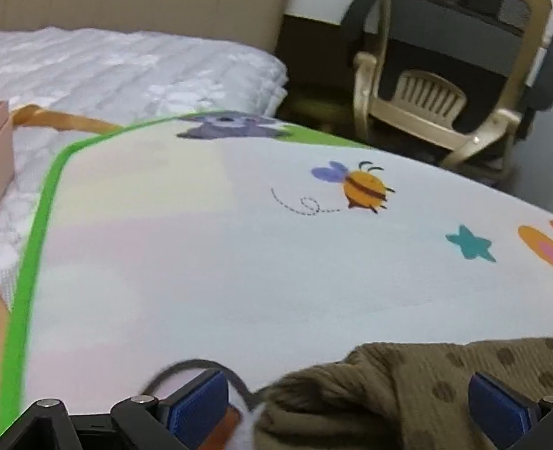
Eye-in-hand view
Input: The cartoon-print play mat seen at (242, 248) and the gold-framed office chair seen at (456, 62): how much farther off is the second one in inches?
Output: 32.3 in
Input: whether the white quilted bed seen at (84, 62) is farther from the viewer than pixel (70, 87)
Write 1 for yes and 0 for no.
Output: 1
Input: Is the distance from the camera to pixel (45, 78) greater than the distance to pixel (331, 253)? Write 1 for yes and 0 for no.
Output: 1
Input: checking depth order, pixel (464, 52) or pixel (417, 411) nearer the camera?
Output: pixel (417, 411)
